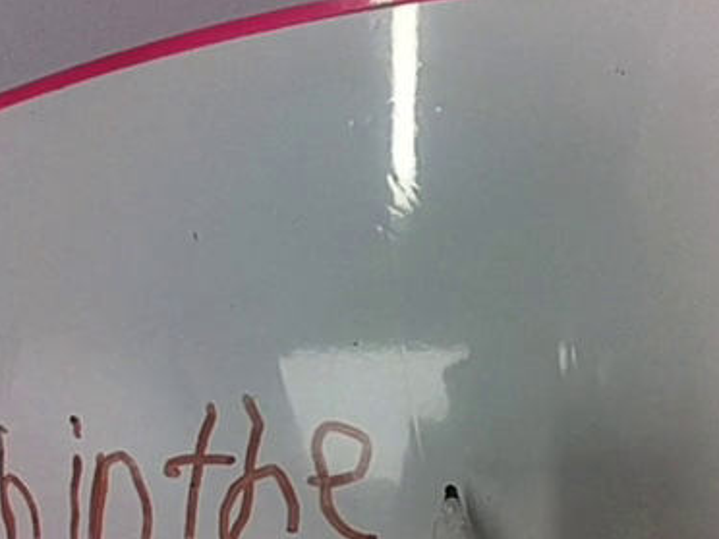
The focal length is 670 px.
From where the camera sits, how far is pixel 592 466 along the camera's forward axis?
152 mm

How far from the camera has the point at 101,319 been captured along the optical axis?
18.4 centimetres

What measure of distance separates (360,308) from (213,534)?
7.6cm

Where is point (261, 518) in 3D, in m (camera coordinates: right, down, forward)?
(-0.028, 0.066, 0.171)

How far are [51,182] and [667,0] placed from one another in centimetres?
18.2

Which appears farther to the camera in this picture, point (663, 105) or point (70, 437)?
point (70, 437)

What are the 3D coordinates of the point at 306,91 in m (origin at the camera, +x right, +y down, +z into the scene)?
(-0.015, -0.047, 0.172)

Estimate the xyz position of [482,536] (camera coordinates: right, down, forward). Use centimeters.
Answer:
(3.0, 6.7, 15.7)

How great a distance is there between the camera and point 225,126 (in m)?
0.18

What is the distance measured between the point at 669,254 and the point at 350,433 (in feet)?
0.30

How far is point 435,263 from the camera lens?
16.3 cm

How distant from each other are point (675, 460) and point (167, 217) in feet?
0.49

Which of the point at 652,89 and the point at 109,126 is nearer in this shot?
the point at 652,89

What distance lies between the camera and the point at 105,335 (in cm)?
18.4

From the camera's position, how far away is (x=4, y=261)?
0.19 meters

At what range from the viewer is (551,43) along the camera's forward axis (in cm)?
15.9

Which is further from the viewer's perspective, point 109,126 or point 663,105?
point 109,126

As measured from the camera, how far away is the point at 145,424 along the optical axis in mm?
180

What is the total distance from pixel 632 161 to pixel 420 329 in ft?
0.22

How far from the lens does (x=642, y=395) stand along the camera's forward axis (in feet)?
0.49

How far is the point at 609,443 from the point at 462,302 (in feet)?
0.17
